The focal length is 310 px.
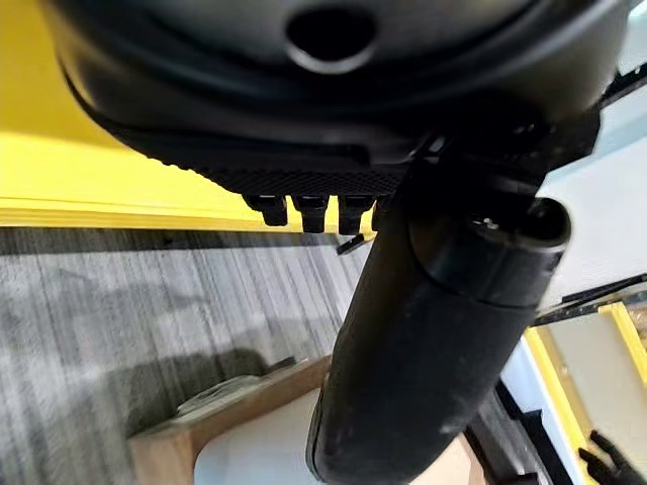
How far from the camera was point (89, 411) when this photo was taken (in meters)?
0.418

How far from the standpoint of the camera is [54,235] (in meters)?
0.462

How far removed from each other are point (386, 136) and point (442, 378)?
0.061 metres

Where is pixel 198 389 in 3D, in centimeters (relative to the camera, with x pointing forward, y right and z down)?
(52.3, -23.9, 23.1)

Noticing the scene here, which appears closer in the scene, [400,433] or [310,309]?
[400,433]

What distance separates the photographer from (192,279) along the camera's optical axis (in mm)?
587

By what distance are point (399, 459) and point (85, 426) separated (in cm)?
50.8

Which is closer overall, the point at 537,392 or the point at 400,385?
the point at 400,385

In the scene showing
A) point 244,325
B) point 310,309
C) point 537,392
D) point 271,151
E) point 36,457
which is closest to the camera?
point 271,151

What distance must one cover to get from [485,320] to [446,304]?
10 millimetres

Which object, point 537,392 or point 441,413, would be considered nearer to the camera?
point 441,413

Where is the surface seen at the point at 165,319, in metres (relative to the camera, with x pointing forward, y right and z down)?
(0.526, -0.298, 0.113)

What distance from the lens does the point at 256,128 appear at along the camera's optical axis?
58mm

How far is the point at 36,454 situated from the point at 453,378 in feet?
1.779

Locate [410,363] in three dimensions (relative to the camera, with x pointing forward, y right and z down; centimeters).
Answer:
(8.0, 1.9, 2.8)

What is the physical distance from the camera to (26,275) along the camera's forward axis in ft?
1.396

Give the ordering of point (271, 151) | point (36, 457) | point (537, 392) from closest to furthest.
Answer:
point (271, 151) < point (36, 457) < point (537, 392)

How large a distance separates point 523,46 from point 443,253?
0.038 metres

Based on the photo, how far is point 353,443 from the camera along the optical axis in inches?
3.80

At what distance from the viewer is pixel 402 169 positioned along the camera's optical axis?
0.071 meters

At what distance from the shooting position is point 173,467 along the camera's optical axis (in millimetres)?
399

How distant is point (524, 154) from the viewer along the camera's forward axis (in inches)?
2.53

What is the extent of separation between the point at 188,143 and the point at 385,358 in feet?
0.225
